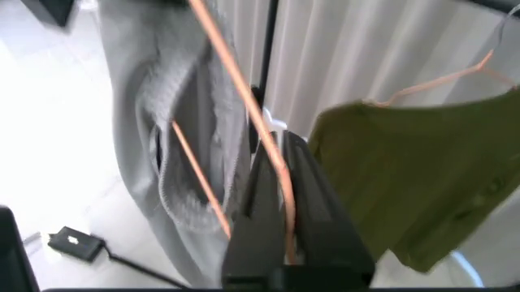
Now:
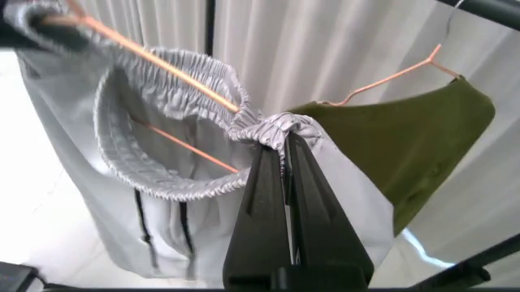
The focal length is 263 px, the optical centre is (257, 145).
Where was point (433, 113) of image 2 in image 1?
[486, 124]
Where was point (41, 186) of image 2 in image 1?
[112, 172]
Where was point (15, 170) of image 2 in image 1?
[94, 156]
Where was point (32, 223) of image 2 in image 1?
[103, 202]
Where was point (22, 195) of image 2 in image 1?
[97, 177]
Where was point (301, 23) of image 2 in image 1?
[356, 35]
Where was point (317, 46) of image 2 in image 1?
[371, 58]
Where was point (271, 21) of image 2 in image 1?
[327, 33]
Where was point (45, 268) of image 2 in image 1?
[110, 242]
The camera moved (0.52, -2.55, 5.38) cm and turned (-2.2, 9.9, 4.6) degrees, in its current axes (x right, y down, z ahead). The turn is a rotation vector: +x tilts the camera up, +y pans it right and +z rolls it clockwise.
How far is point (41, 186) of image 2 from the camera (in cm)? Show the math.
Same point in image 1: (112, 172)
Lens distortion: small
With the camera's turn undone = (112, 172) rotated by (2.2, -9.9, -4.6) degrees = (49, 179)
Shift in x = 49 - 41 = 8 px, too small to triangulate
Depth ≈ 119.4 cm
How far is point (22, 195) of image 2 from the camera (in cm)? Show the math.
Same point in image 1: (97, 177)
Lens distortion: small
With the camera's turn undone = (97, 177) rotated by (2.2, -9.9, -4.6) degrees = (31, 187)
Shift in x = 31 - 22 = 9 px, too small to triangulate
Depth ≈ 114.6 cm
